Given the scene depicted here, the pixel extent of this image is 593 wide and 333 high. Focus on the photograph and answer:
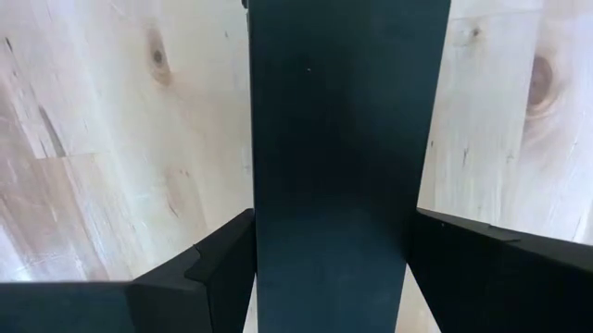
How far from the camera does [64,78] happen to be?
152 mm

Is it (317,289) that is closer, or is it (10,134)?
(317,289)

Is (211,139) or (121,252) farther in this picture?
(121,252)

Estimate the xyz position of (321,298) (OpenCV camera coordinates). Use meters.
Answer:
(0.007, 0.042, 0.096)

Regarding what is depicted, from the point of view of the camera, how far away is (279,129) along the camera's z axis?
81 mm

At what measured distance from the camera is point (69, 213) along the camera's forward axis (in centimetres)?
17.9

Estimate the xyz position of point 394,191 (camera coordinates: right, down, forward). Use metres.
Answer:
(0.028, 0.007, 0.087)

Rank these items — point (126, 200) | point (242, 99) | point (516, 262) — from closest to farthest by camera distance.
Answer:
point (516, 262) → point (242, 99) → point (126, 200)

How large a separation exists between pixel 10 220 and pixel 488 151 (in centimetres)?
28.2

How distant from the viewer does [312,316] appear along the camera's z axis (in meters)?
0.098

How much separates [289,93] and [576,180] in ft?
0.591

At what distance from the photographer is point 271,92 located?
78 millimetres

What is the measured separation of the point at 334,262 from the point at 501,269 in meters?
0.045

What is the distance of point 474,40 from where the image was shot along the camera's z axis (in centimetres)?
14.1

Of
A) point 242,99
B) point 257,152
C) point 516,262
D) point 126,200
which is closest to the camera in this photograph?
point 516,262

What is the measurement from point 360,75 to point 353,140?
0.017 metres

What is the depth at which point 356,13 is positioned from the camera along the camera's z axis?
7.3 centimetres

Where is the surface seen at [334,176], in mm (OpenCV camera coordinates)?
(10, 2, 85)

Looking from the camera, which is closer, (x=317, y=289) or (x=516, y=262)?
(x=516, y=262)

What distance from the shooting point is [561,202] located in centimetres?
16.9

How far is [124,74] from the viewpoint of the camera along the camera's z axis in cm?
15.1

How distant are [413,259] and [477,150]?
9.9cm

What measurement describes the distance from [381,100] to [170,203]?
142 millimetres
